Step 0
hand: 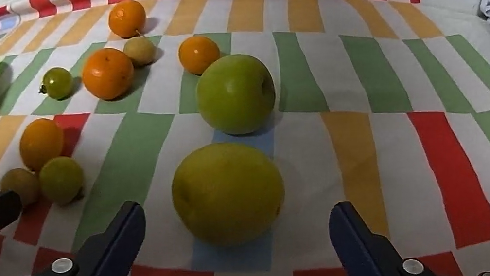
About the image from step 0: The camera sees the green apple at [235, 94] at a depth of 6.5 inches.
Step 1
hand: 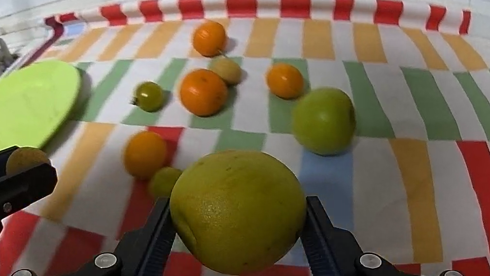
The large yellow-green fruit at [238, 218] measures 1.8 inches across.
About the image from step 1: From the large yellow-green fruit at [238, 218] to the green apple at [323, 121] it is 5.0 inches.
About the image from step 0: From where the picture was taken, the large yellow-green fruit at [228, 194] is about 4.6 inches away.
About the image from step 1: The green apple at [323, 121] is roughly 1.8 inches across.
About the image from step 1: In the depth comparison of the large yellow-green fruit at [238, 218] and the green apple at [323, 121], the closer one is the large yellow-green fruit.
